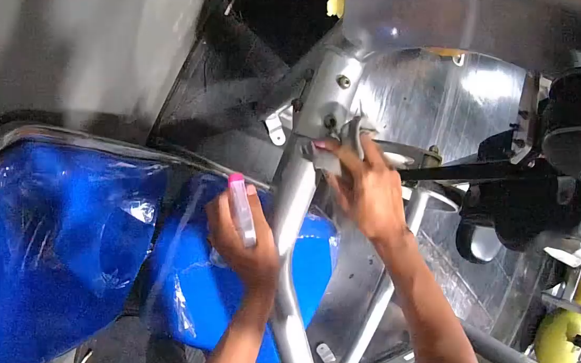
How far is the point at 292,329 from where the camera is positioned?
0.448 metres

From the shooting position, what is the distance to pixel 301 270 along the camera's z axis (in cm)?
66.1

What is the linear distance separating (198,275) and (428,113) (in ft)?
3.747

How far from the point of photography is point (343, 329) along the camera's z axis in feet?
3.926

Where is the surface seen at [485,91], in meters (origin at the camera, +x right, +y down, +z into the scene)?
(0.998, -0.442, 1.380)

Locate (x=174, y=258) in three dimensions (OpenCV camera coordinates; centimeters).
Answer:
(-23.0, 15.5, 60.7)

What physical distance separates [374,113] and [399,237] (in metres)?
0.926

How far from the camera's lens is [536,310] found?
1708 millimetres

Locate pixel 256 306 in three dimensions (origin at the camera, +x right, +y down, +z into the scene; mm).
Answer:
(-37, 145, 355)

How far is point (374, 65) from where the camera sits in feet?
3.891

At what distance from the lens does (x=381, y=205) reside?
1.239 ft

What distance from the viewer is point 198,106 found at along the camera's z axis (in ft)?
3.288

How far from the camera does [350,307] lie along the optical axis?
1.209 meters

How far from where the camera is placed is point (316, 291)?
0.685 m
